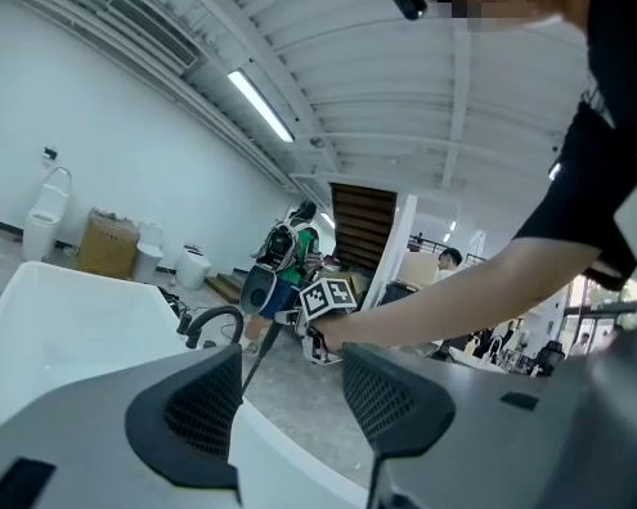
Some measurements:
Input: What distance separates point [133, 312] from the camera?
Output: The camera is 0.595 m from point [133, 312].
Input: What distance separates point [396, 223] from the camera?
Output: The camera is 2.910 m from point [396, 223].
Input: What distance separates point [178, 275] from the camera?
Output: The camera is 2.611 m from point [178, 275].
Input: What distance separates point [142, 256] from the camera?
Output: The camera is 1.812 m from point [142, 256].
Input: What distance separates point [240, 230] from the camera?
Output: The camera is 3.813 m from point [240, 230].
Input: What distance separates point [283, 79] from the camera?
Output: The camera is 1.608 m from point [283, 79].
